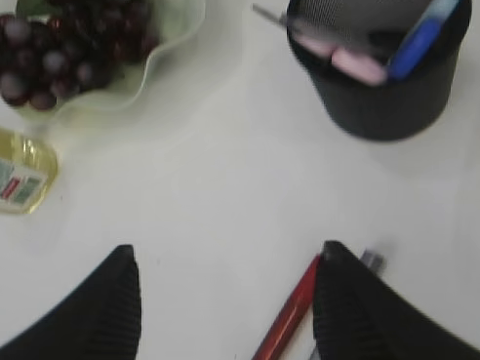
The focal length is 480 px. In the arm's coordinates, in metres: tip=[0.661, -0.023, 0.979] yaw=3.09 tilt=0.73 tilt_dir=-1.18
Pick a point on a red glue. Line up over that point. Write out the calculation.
Red glue: at (275, 340)
Spot straight below the gripper: (328, 260)
Offset right in the image ≈ -0.031 m
Offset up in the image ≈ -0.047 m
Image right, in the arm's axes = (cos(yaw), sin(yaw)) = (cos(3.09), sin(3.09)) = (-0.999, 0.052)
Image up, in the arm's axes = (-sin(yaw), cos(yaw)) = (-0.052, -0.999)
Move = offset right × image right + offset up × image up = -0.031 × (-0.999, 0.052) + (-0.047) × (-0.052, -0.999) = (0.033, 0.045) m
Target = tip + move = (0.661, -0.023) + (0.033, 0.045) = (0.694, 0.022) m
Length of the move = √(0.033² + 0.045²) = 0.056 m
Already lined up (within 0.02 m)? 0.056 ≥ 0.02, so no
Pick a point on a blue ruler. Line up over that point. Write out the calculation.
Blue ruler: at (426, 33)
Spot straight below the gripper: (328, 260)
Offset right in the image ≈ 0.061 m
Offset up in the image ≈ 0.097 m
Image right, in the arm's axes = (cos(yaw), sin(yaw)) = (cos(3.09), sin(3.09)) = (-0.999, 0.052)
Image up, in the arm's axes = (-sin(yaw), cos(yaw)) = (-0.052, -0.999)
Move = offset right × image right + offset up × image up = 0.061 × (-0.999, 0.052) + 0.097 × (-0.052, -0.999) = (-0.066, -0.094) m
Target = tip + move = (0.661, -0.023) + (-0.066, -0.094) = (0.595, -0.117) m
Length of the move = √((-0.066)² + (-0.094)²) = 0.115 m
Already lined up (within 0.02 m)? 0.115 ≥ 0.02, so no
